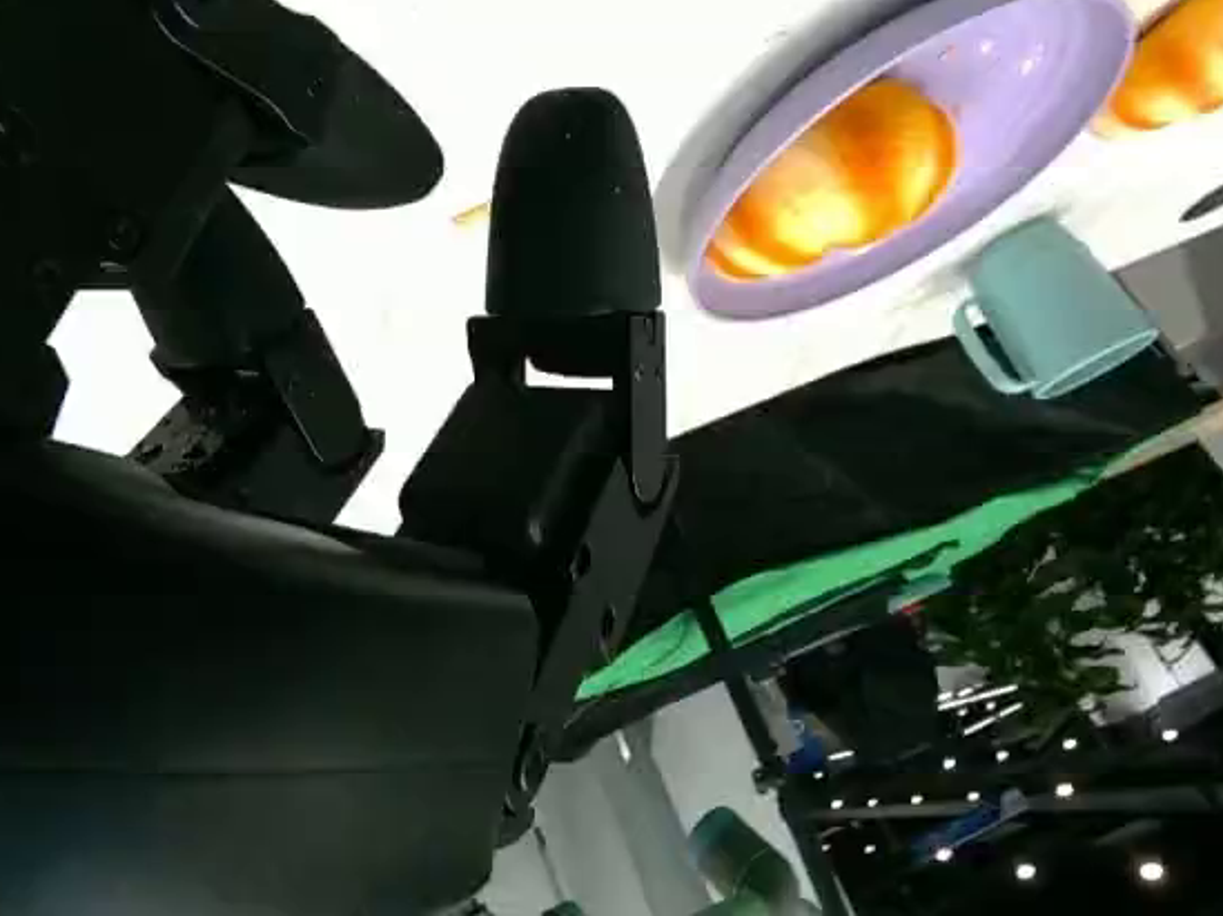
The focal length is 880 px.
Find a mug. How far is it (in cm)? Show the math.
Pixel: (1061, 319)
Endpoints: (987, 248), (1092, 380)
Apparent size = √((1092 − 987)² + (380 − 248)²) = 169 px
True size ≈ 11.0 cm
Distance = focal length × true size ÷ apparent size = 880 × 11.0 ÷ 169 = 57.3 cm
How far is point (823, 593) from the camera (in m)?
1.141
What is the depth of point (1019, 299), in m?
0.539
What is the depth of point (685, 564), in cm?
95.1
